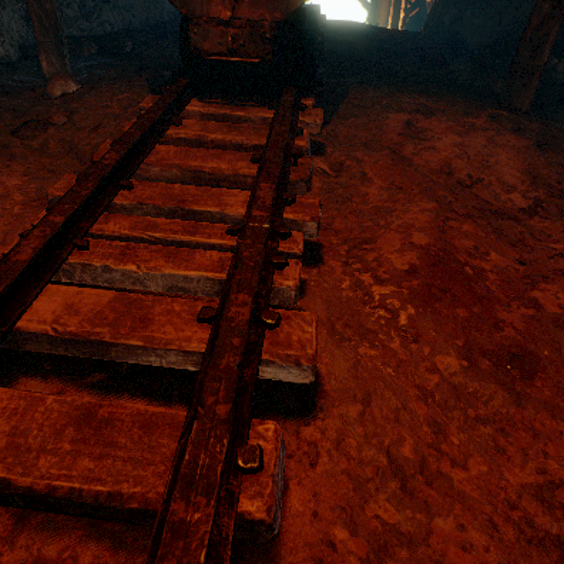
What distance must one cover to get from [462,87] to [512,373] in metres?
4.20

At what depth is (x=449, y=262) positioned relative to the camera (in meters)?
2.03

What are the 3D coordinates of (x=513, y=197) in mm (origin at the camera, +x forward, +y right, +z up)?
(2802, 1394, 518)

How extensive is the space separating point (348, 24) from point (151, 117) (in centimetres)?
583

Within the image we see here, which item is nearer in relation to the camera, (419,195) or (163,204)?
(163,204)

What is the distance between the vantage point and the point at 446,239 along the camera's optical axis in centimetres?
220

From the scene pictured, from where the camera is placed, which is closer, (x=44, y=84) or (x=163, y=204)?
(x=163, y=204)

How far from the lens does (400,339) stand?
5.45ft

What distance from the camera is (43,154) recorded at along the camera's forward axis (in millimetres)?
2896

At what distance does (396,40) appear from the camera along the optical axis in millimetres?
6908

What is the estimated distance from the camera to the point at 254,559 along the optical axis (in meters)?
1.03

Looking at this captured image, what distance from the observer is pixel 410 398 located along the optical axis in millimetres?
1467

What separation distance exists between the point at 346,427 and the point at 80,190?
1.32 meters

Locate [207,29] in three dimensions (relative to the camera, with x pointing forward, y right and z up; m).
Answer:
(2.61, -0.44, 1.48)

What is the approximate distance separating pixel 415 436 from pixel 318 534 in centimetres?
43

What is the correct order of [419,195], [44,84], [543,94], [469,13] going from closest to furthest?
[419,195]
[44,84]
[543,94]
[469,13]

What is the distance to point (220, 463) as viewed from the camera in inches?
36.4

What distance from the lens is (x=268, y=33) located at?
2.60 metres

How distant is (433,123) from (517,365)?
229 centimetres

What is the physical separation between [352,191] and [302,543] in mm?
2100

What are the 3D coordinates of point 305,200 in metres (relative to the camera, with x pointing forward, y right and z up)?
(2.00, 0.10, 0.36)

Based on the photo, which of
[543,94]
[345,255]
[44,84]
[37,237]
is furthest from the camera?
[543,94]

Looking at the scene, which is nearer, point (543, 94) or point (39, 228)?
point (39, 228)
